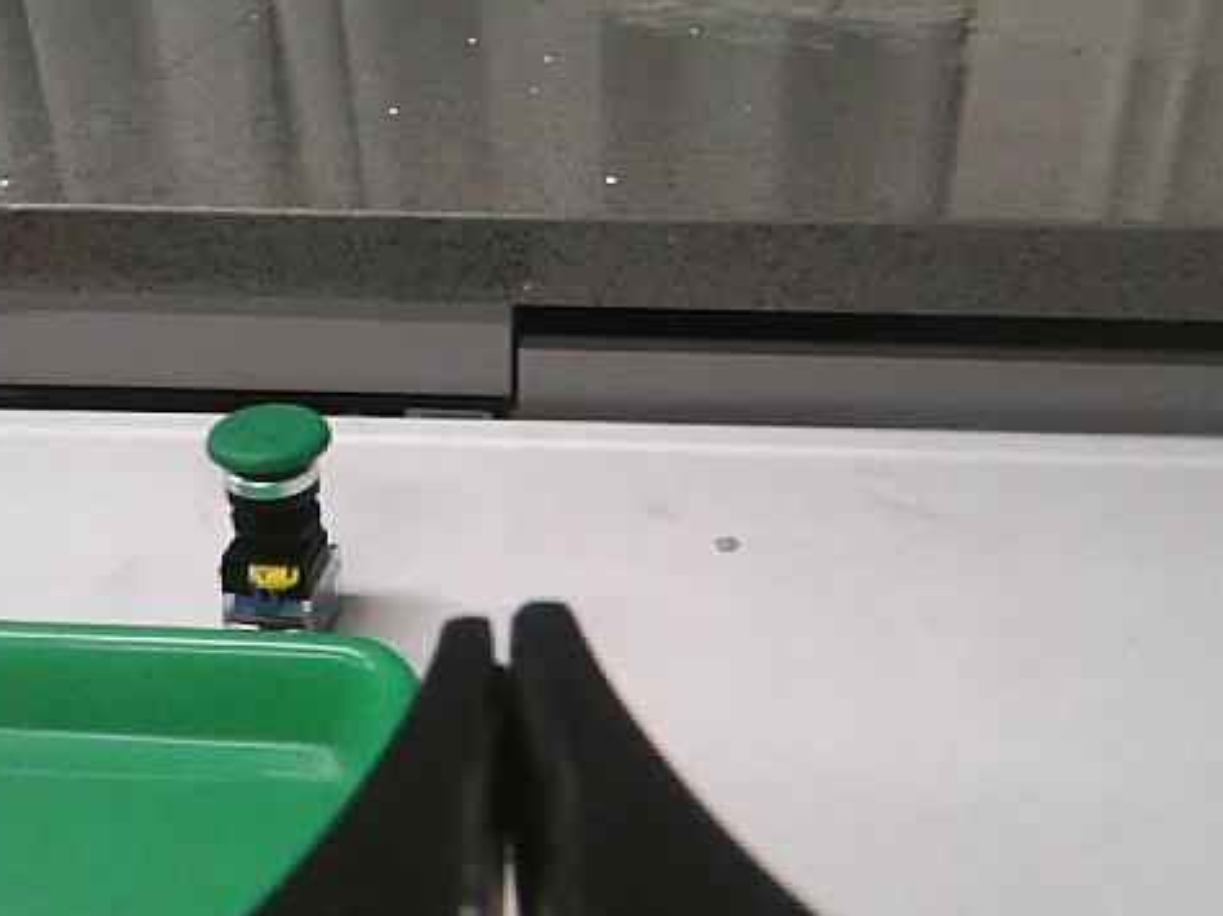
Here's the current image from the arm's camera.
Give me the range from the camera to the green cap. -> about 38.7 cm
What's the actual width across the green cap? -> about 3.7 cm
